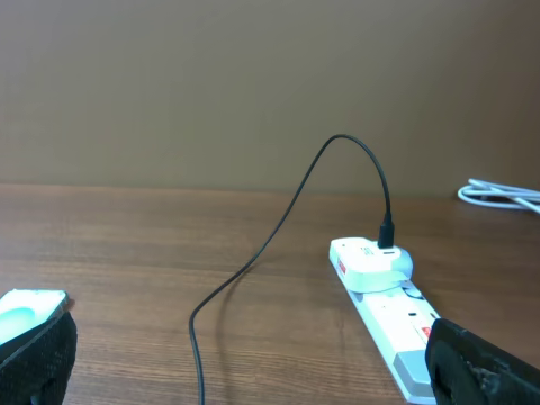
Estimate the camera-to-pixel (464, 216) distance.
The depth is 583mm.
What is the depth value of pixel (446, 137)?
I'd estimate 615mm.
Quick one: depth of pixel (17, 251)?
Roughly 450mm.
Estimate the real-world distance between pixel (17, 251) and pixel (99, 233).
About 100mm, straight-line.
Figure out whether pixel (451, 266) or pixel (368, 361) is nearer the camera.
Pixel (368, 361) sits closer.
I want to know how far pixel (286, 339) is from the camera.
I'd say 339mm.
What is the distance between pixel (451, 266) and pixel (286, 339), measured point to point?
The distance is about 244mm.
